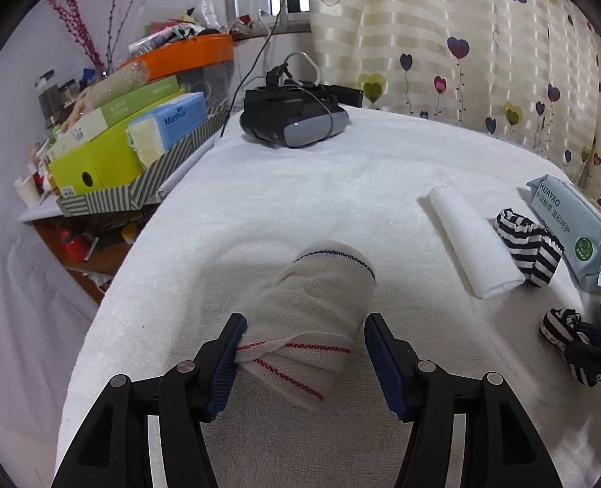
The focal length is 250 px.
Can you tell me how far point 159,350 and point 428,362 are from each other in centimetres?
14.1

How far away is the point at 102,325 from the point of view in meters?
0.13

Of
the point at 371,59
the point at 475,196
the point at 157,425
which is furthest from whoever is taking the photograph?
the point at 371,59

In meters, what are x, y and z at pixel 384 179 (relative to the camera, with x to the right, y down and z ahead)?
(0.084, -0.065, 0.232)

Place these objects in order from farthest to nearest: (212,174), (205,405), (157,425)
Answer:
1. (212,174)
2. (157,425)
3. (205,405)

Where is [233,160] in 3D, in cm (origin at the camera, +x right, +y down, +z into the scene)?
(-8.2, -10.3, 28.2)

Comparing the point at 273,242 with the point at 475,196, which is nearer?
the point at 273,242

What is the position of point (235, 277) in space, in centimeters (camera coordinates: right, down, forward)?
(-4.3, 2.2, 15.7)

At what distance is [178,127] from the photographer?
295mm

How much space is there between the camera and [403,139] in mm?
313

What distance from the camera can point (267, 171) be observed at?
254 millimetres

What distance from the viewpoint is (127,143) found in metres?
0.27

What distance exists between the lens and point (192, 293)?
0.15m

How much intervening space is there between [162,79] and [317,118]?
1.021 feet

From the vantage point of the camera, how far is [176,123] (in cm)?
28.9

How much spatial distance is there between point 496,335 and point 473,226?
0.08 m

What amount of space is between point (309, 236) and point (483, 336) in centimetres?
14.1

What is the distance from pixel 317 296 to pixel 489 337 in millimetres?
118

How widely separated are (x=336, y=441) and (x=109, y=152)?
0.39m

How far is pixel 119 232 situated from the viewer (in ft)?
2.12

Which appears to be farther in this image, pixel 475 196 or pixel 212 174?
pixel 212 174

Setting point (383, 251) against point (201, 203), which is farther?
point (201, 203)

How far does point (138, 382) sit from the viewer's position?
2.54 inches
